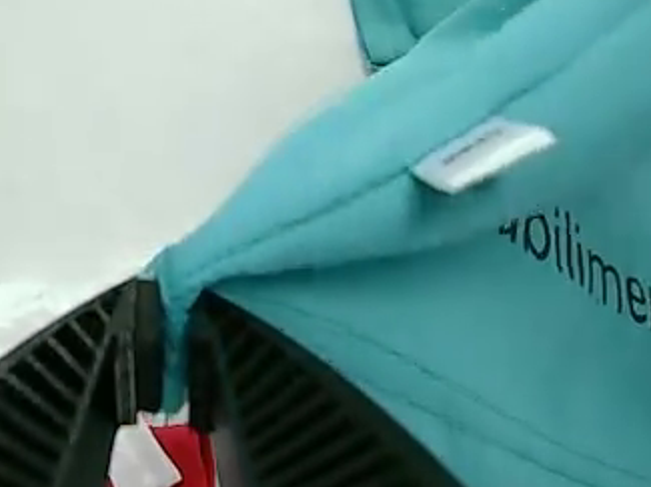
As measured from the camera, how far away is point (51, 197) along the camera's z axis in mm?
440

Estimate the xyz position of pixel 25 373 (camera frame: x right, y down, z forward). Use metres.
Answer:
(-0.036, 0.016, 0.107)

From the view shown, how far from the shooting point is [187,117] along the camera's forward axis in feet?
1.360

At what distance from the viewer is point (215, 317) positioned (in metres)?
0.124

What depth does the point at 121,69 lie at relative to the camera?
437 mm

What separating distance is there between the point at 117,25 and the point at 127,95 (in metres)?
0.041

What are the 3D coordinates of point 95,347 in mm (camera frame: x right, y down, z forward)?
(-29, 13, 113)

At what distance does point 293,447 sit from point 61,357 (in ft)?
0.104

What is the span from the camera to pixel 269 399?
4.16 inches

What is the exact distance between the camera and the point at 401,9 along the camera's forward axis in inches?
14.66

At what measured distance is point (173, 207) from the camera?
16.03 inches

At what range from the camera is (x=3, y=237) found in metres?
0.447

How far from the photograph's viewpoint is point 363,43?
0.384 meters

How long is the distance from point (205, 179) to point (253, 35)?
7.0cm

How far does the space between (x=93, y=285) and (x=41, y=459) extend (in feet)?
1.076

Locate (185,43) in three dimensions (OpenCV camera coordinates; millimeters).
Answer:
(-67, -96, 424)
